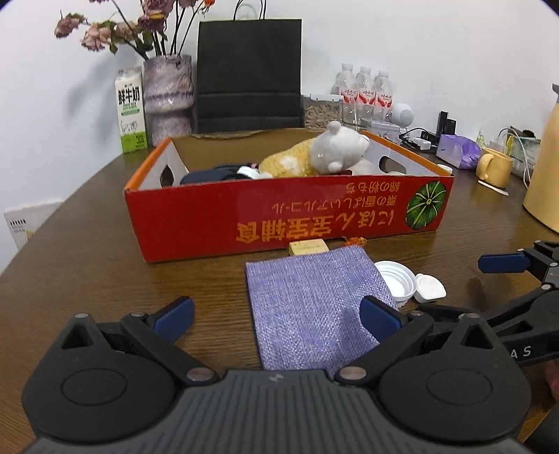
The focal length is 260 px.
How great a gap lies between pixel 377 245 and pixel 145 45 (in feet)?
2.177

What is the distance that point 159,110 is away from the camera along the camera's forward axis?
0.543 meters

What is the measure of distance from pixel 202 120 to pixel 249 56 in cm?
19.9

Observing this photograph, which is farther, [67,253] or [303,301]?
[67,253]

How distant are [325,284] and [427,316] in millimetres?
99

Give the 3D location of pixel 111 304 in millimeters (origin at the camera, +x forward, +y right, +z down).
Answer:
(175, -135, 58)

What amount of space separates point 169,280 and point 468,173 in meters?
0.697

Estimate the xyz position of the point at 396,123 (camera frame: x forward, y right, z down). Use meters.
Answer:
(0.718, 0.376, -0.350)

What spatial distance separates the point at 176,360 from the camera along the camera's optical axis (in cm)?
6.5

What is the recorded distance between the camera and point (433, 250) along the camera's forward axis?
0.803 ft

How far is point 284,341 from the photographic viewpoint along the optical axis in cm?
14.8

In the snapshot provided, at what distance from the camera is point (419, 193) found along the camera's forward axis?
9.42 inches

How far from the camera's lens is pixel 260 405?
0.156 ft

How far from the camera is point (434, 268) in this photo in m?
0.221

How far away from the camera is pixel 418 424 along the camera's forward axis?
0.120 feet

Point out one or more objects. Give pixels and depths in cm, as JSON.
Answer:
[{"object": "purple pouch", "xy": [311, 307], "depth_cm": 16.9}, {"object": "desk", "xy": [105, 279], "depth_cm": 19.9}, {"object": "plush toy", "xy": [328, 149], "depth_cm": 26.6}, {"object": "red box", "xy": [279, 213], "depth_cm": 21.6}]

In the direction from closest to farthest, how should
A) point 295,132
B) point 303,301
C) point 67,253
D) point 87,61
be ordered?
point 303,301
point 67,253
point 295,132
point 87,61

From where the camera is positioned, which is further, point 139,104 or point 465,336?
point 139,104
